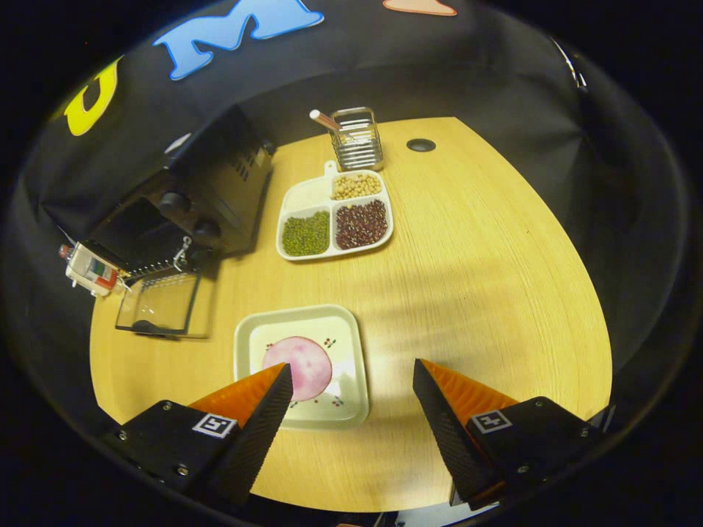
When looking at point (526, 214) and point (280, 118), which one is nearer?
point (526, 214)

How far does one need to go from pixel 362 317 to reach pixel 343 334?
0.097 feet

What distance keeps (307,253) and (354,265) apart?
0.060m

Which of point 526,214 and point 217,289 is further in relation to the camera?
point 217,289

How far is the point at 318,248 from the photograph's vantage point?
11.13 inches

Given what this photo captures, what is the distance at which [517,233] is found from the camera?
0.240 metres

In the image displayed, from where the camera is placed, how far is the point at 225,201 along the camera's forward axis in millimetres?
259

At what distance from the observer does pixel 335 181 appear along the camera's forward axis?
336 mm

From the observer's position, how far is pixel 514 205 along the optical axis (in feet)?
0.856

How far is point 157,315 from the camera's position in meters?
0.287

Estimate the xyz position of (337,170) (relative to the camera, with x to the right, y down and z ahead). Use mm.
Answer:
(-21, -170, 349)

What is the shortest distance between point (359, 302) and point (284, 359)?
11.1 cm

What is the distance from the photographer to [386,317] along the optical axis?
234 millimetres

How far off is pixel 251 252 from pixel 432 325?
0.268 meters

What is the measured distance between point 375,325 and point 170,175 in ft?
0.919

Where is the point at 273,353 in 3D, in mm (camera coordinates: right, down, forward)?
(-89, 116, 239)

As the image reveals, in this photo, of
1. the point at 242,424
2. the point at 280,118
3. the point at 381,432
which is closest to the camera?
the point at 242,424

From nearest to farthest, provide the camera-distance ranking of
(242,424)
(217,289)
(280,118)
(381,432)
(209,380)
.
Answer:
(242,424) < (381,432) < (209,380) < (217,289) < (280,118)

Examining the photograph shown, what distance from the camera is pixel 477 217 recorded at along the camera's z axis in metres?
0.265

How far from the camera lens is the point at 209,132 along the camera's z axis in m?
0.220

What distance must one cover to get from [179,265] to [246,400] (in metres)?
0.271

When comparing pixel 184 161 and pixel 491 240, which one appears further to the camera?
pixel 491 240

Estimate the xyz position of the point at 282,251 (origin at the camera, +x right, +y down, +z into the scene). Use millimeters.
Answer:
(-88, -18, 288)
